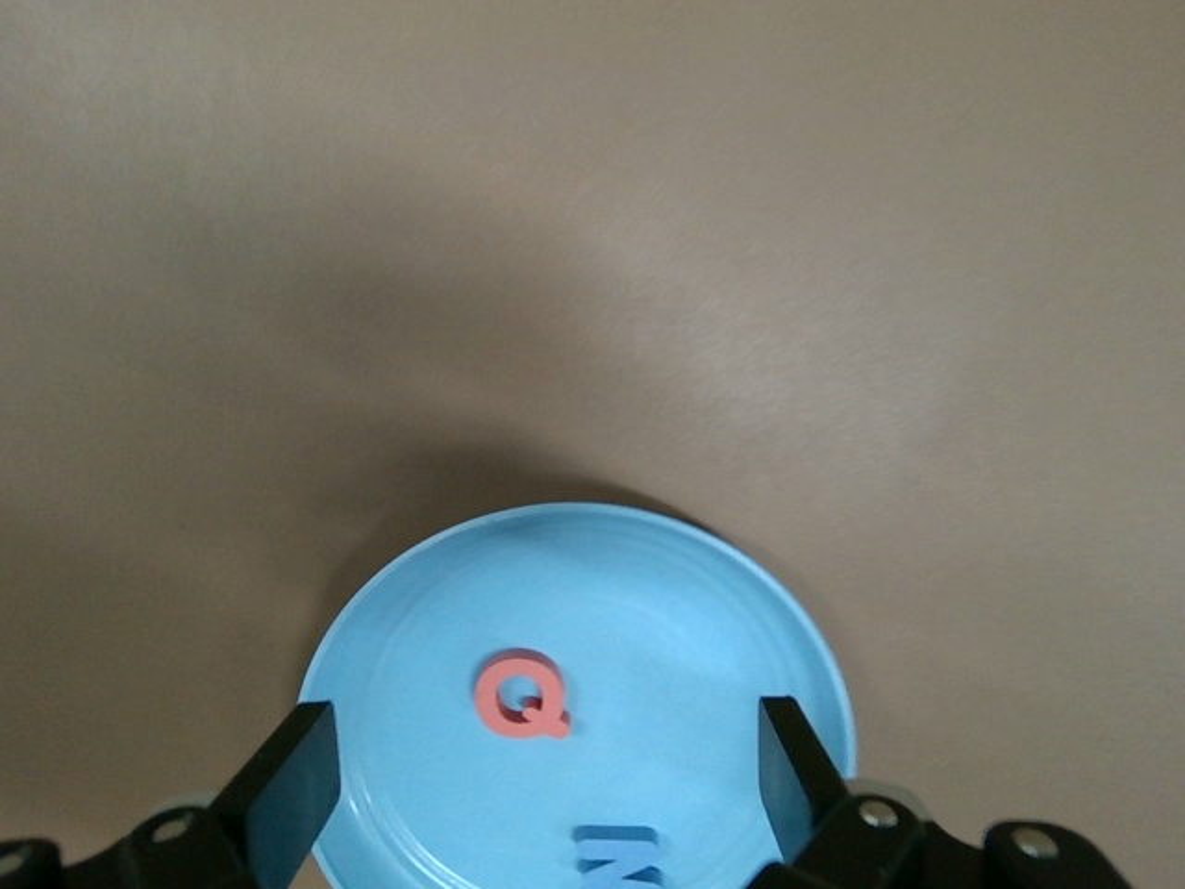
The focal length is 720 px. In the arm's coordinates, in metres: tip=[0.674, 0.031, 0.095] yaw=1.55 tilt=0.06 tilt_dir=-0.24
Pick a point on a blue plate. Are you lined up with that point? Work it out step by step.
Blue plate: pixel (611, 593)
Spot straight below the gripper: (566, 572)
Gap right in the image ≈ 0.016 m
Gap up in the image ≈ -0.009 m
Image right, in the arm's axes = (cos(yaw), sin(yaw)) = (cos(1.55), sin(1.55)) = (0.021, 1.000)
Image up, in the arm's axes = (-sin(yaw), cos(yaw)) = (-1.000, 0.021)
Move = gap right * image right + gap up * image up = 0.016 * (0.021, 1.000) + (-0.009) * (-1.000, 0.021) = (0.009, 0.016) m
New position = tip + move = (0.674, 0.031) + (0.009, 0.016) = (0.683, 0.047) m
Distance to move = sqrt(0.009^2 + 0.016^2) = 0.018 m
Lined up (within 0.02 m)? 0.018 < 0.02, so yes
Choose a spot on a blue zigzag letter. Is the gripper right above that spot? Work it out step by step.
Blue zigzag letter: pixel (621, 858)
Spot straight below the gripper: (566, 572)
Gap right in the image ≈ 0.018 m
Gap up in the image ≈ -0.114 m
Image right, in the arm's axes = (cos(yaw), sin(yaw)) = (cos(1.55), sin(1.55)) = (0.021, 1.000)
Image up, in the arm's axes = (-sin(yaw), cos(yaw)) = (-1.000, 0.021)
Move = gap right * image right + gap up * image up = 0.018 * (0.021, 1.000) + (-0.114) * (-1.000, 0.021) = (0.114, 0.016) m
New position = tip + move = (0.674, 0.031) + (0.114, 0.016) = (0.788, 0.047) m
Distance to move = sqrt(0.114^2 + 0.016^2) = 0.115 m
Lined up (within 0.02 m)? 0.115 >= 0.02, so no
